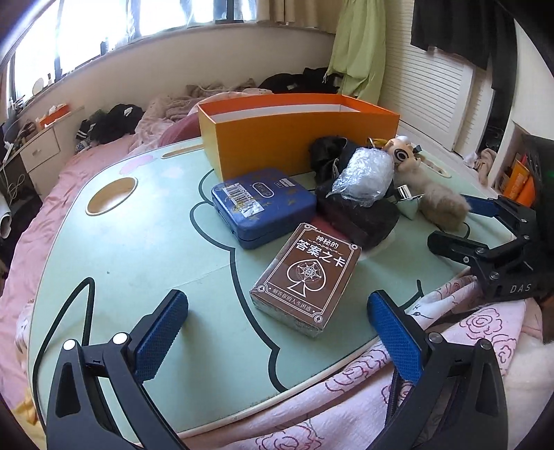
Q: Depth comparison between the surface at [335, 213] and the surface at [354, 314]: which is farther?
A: the surface at [335, 213]
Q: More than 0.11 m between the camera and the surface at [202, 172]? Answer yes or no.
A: yes
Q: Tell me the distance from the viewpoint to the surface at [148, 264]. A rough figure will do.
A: 0.14 m
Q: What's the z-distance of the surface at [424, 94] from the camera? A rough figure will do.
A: 0.70 m
